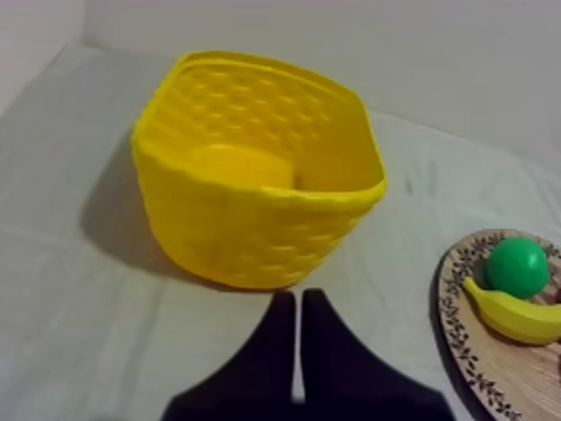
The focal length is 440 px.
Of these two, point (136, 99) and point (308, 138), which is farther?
point (136, 99)

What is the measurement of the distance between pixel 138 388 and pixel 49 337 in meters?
0.076

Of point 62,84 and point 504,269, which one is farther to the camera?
point 62,84

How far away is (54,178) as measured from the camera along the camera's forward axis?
40.1cm

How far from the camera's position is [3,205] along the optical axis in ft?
1.165

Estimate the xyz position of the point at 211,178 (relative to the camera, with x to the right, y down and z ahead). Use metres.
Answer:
(-0.043, -0.020, 0.272)

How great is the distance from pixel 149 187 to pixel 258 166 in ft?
0.672

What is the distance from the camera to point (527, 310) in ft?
1.181

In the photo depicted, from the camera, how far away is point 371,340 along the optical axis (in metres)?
0.346

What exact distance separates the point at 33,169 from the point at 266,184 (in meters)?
0.250

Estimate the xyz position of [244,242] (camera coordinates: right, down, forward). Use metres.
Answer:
(-0.025, 0.022, 0.305)

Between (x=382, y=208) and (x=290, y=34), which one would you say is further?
(x=290, y=34)

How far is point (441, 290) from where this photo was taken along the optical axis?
1.294 feet

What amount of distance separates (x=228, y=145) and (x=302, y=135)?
0.279 feet

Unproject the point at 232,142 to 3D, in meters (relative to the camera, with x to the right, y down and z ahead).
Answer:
(-0.055, -0.078, 0.499)

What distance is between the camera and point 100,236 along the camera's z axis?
36.1cm

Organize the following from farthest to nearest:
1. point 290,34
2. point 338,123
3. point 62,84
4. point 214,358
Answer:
point 290,34, point 62,84, point 338,123, point 214,358

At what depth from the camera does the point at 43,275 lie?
0.314 meters

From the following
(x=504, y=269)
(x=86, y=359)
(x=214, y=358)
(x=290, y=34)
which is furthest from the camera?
(x=290, y=34)

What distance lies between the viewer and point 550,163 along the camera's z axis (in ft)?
2.418

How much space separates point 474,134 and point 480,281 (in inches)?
15.31

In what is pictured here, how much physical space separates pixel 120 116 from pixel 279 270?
30.8 centimetres

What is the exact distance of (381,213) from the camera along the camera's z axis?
19.00 inches
